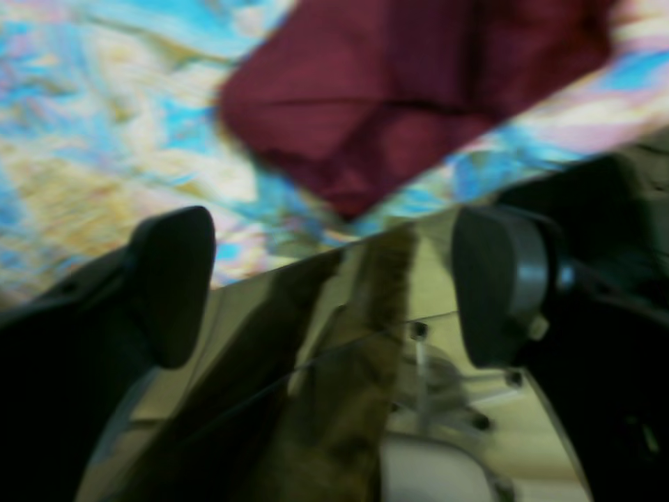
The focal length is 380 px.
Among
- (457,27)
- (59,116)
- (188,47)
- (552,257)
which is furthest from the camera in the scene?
(59,116)

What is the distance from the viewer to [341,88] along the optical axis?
14.7 cm

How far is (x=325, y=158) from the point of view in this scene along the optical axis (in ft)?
0.554

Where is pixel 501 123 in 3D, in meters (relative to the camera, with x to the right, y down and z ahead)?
(0.062, -0.047, 0.139)

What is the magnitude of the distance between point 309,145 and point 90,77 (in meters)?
0.107

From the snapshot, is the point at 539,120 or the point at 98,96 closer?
the point at 539,120

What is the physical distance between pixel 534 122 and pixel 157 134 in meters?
0.167

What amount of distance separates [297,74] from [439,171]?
0.227 feet

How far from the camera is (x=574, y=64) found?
0.397ft

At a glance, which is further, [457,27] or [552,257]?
[457,27]

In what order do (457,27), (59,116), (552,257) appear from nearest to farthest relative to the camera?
(552,257)
(457,27)
(59,116)

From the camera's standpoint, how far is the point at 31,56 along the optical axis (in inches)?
7.05

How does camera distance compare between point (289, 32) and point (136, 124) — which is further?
point (136, 124)

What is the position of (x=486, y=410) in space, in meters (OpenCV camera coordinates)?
(0.602, 0.629, 1.466)

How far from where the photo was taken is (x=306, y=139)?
16.5 cm

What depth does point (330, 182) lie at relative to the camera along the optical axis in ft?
0.576

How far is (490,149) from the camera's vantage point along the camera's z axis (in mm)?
147

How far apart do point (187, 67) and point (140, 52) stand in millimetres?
22

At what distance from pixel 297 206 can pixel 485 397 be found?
1.523m

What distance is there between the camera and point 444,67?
0.133 m

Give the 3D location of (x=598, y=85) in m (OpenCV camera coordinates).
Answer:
(0.088, -0.055, 0.123)

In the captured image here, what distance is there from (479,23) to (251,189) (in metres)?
0.120

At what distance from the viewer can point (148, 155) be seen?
19.7 centimetres
